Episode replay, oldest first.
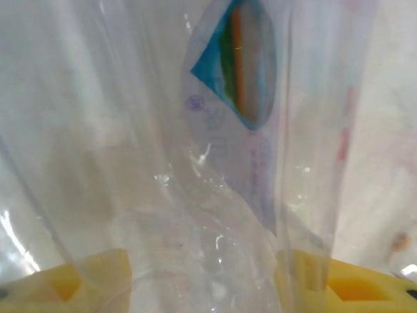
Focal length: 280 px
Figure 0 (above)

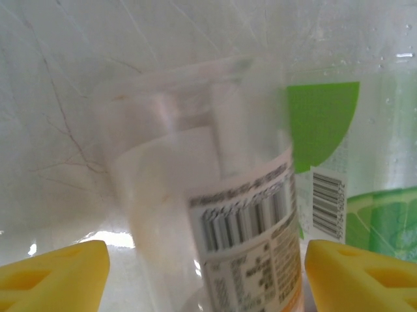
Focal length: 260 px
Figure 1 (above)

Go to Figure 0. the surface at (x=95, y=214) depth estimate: 10 centimetres
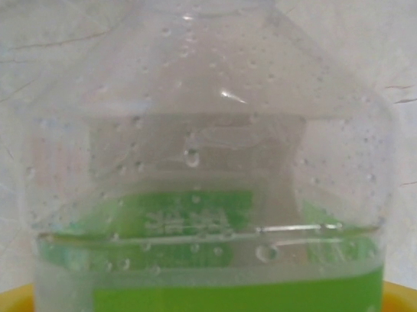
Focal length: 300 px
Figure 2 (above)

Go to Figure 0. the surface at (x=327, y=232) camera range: 16 centimetres
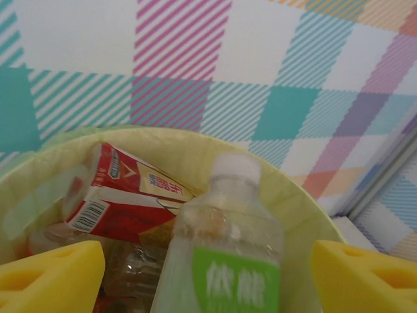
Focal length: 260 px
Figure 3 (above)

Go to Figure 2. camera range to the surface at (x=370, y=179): 10 centimetres
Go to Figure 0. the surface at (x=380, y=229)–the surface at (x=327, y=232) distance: 6 centimetres
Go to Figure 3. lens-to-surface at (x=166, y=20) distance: 23 centimetres
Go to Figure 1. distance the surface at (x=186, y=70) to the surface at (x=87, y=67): 4 centimetres
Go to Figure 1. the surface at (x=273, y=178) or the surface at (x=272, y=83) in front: the surface at (x=273, y=178)
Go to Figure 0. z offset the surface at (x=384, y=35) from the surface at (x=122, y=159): 4 centimetres
